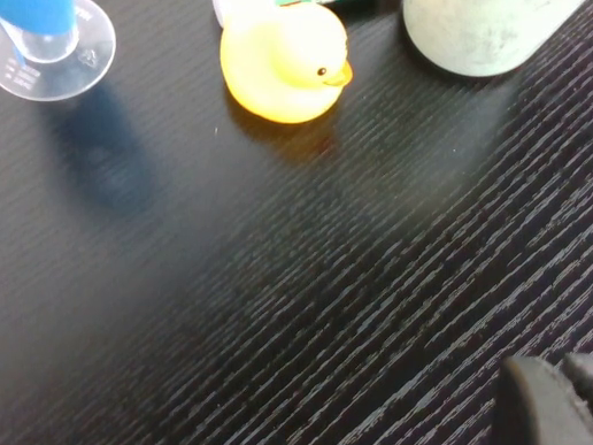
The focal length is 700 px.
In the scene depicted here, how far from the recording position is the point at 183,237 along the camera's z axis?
0.254 m

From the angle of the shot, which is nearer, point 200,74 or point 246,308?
point 246,308

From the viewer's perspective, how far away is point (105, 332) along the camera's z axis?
0.237 metres

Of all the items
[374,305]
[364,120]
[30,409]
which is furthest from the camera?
[364,120]

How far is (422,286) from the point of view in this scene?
253 millimetres

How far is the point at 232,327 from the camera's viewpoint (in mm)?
242

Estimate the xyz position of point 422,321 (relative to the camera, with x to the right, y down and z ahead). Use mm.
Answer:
(45, 35, 248)

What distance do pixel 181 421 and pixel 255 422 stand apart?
2.4 centimetres

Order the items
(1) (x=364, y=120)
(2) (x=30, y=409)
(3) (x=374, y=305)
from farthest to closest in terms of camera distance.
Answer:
1. (1) (x=364, y=120)
2. (3) (x=374, y=305)
3. (2) (x=30, y=409)

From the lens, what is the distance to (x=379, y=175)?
0.271 m

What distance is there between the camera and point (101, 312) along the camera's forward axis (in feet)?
0.788

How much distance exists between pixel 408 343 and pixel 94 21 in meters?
0.178

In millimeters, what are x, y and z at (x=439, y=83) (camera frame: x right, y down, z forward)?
(59, -57, 291)

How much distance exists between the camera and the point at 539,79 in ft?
0.971

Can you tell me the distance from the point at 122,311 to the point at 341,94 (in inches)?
4.80

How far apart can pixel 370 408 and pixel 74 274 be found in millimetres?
112

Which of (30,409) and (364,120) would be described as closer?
(30,409)

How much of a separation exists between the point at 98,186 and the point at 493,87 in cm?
16.4

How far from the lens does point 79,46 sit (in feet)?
0.916

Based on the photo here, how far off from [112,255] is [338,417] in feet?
0.319

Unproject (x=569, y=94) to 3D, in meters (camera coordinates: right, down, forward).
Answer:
(0.113, -0.053, 0.294)

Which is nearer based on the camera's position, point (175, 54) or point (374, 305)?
point (374, 305)

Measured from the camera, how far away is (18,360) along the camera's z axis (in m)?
0.231
